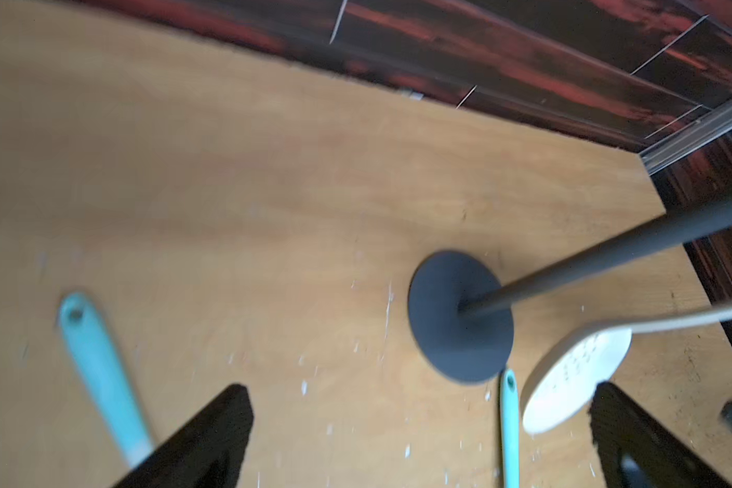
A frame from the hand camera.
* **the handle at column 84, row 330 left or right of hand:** left
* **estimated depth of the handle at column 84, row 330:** 24 centimeters
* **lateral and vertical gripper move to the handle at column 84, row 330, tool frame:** left: 23 centimeters, down: 10 centimeters
